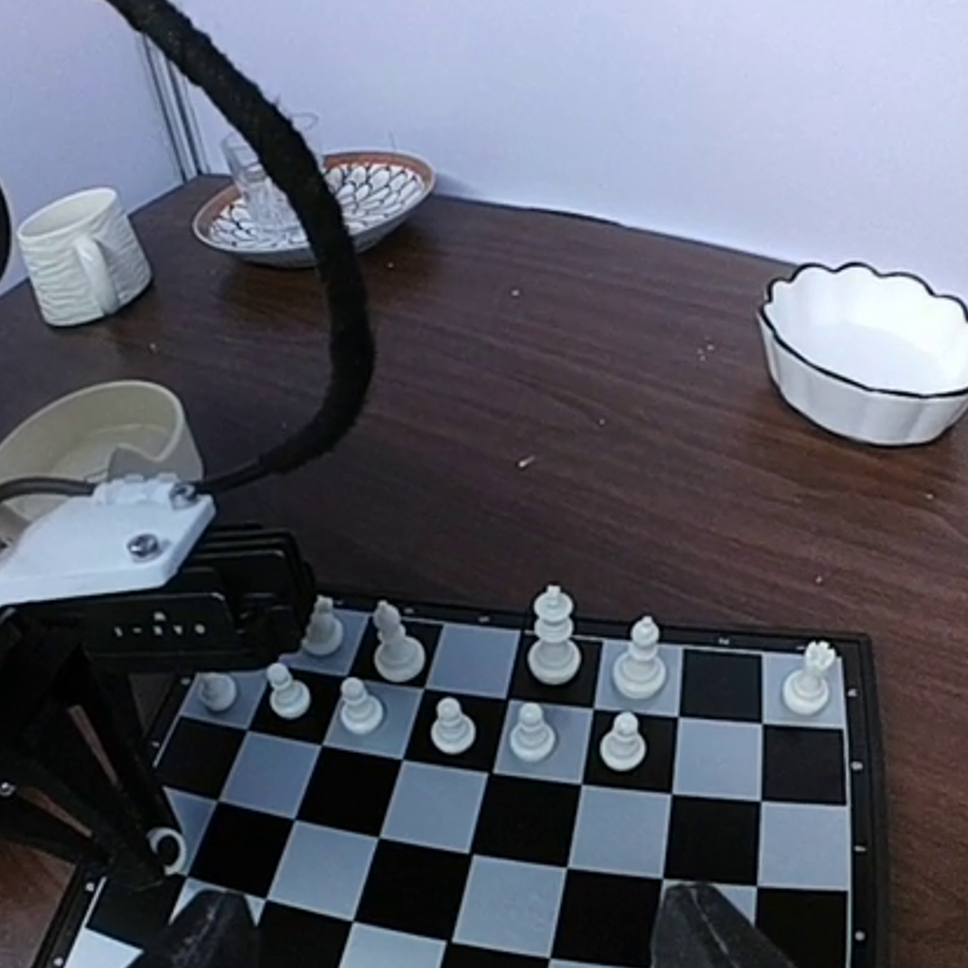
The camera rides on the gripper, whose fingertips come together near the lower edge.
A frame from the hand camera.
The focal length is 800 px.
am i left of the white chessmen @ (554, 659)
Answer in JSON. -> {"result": true}
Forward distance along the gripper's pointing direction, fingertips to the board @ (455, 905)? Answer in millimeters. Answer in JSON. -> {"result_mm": 101}
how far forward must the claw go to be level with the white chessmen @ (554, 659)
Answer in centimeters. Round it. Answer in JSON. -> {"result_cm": 18}
